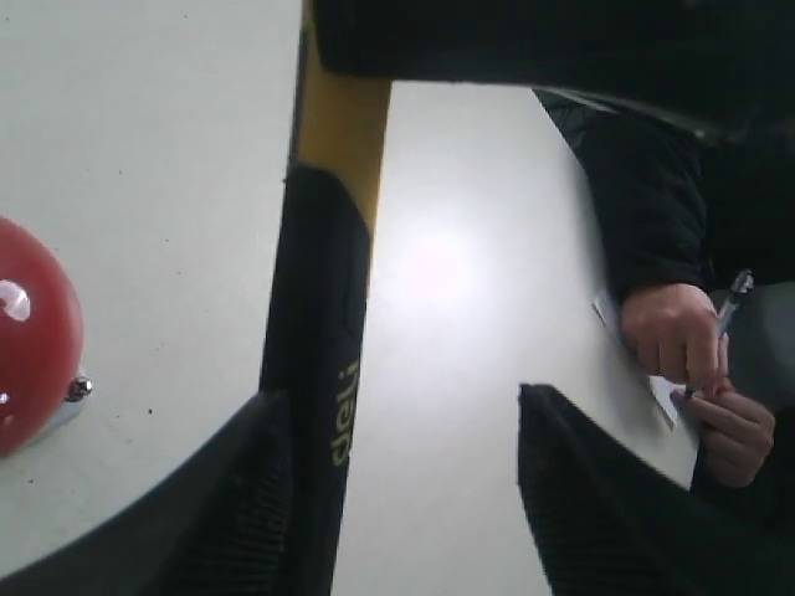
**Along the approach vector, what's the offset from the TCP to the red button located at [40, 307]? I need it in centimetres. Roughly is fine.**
About 7cm.

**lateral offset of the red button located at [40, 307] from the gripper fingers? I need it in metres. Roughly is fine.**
Left: 0.11m.

